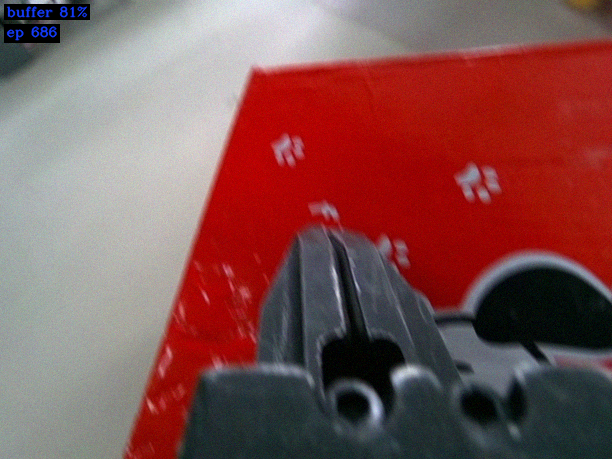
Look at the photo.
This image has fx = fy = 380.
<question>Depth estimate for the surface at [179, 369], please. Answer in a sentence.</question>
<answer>The surface at [179, 369] appears at a camera distance of 4.2 in.</answer>
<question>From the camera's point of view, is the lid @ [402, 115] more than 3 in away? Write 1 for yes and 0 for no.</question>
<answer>1</answer>
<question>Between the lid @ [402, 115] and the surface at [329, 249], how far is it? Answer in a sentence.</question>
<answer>A string stretched from the surface at [329, 249] to the lid @ [402, 115] would measure 2.6 in.</answer>
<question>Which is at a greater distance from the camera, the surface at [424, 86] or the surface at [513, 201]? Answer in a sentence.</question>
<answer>Measured from the camera, the farther of the surface at [424, 86] and the surface at [513, 201] is the surface at [424, 86].</answer>
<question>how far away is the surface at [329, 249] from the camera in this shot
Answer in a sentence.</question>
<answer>Relative to the camera, the surface at [329, 249] sits at a depth of 3.1 in.</answer>
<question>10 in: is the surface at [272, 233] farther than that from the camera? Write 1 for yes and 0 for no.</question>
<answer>0</answer>
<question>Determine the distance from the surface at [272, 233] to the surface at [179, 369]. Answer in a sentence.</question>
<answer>The segment joining the surface at [272, 233] and the surface at [179, 369] has a length of 1.9 in.</answer>
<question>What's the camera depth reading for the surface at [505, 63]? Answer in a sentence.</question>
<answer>The distance between the lens and the surface at [505, 63] is 4.7 in.</answer>
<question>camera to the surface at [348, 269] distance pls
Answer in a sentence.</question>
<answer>The depth of the surface at [348, 269] is 2.9 in.</answer>
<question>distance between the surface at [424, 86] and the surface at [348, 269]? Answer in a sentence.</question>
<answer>The segment joining the surface at [424, 86] and the surface at [348, 269] has a length of 3.2 in.</answer>
